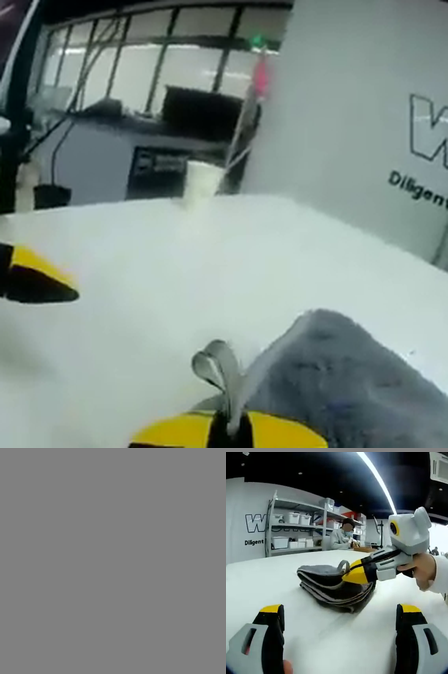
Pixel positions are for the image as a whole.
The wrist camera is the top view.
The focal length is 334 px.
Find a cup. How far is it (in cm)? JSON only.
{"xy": [202, 180], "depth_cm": 60.8}
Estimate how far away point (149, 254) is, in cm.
41.2
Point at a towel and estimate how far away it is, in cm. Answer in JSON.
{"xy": [366, 404], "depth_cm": 16.9}
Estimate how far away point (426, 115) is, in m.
2.005
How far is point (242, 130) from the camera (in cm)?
259.8
